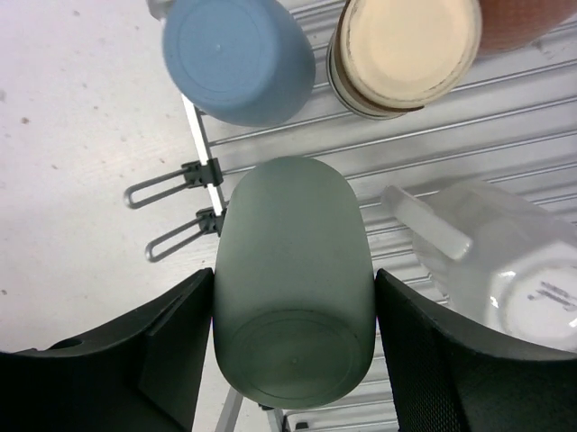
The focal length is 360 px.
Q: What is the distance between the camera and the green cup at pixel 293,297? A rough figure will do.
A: Roughly 0.11 meters from the viewpoint.
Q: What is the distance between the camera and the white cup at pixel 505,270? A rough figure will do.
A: Roughly 0.17 meters from the viewpoint.
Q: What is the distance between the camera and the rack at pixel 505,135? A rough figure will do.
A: Roughly 0.30 meters from the viewpoint.
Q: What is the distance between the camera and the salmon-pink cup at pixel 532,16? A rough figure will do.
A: Roughly 0.17 meters from the viewpoint.
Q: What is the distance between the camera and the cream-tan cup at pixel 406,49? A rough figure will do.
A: Roughly 0.17 meters from the viewpoint.
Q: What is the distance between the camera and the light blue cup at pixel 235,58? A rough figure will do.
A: Roughly 0.15 meters from the viewpoint.
